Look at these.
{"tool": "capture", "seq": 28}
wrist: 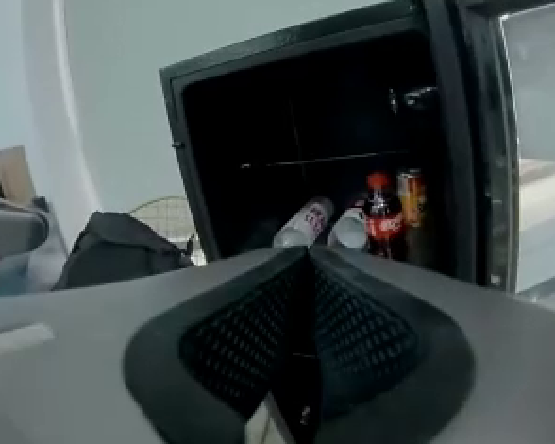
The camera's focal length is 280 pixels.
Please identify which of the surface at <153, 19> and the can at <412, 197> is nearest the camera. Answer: the can at <412, 197>
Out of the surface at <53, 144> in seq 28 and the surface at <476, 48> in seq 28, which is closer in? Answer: the surface at <476, 48> in seq 28
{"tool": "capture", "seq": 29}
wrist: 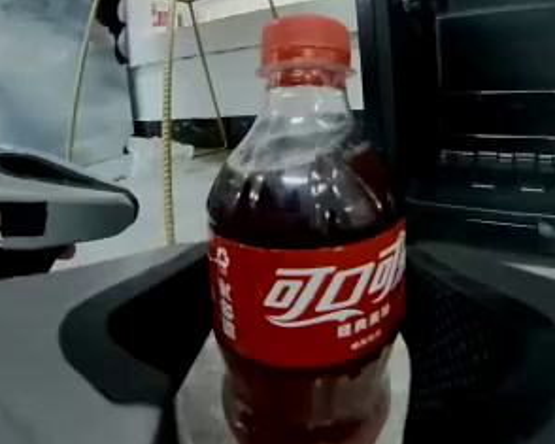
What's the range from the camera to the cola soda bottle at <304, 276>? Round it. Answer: 3 inches
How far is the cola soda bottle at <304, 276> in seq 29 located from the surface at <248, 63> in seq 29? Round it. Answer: 31 inches
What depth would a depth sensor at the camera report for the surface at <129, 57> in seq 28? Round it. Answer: 38 inches
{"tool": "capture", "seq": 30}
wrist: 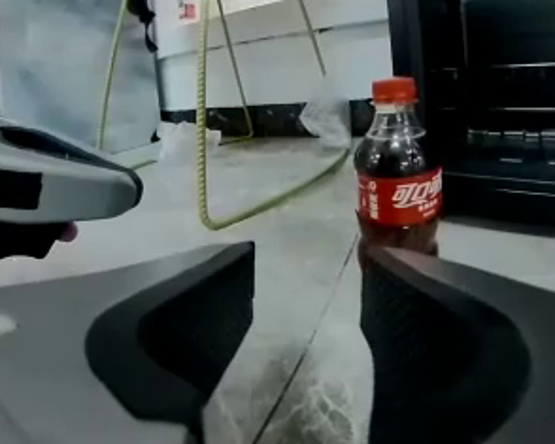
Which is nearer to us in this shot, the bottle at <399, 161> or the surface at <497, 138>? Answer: the bottle at <399, 161>
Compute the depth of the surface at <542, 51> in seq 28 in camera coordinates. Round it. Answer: 5 inches
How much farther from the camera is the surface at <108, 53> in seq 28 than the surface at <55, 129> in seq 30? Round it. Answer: 12 inches
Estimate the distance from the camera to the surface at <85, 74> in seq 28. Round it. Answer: 40 inches
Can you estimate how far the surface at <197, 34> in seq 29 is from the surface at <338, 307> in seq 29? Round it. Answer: 31 inches
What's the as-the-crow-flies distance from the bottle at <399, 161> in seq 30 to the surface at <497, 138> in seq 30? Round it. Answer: 11 inches
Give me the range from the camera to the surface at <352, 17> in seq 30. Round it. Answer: 22 inches
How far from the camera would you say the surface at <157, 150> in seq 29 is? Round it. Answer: 23 inches
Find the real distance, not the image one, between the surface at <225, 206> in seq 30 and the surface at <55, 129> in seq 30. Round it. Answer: 24 inches
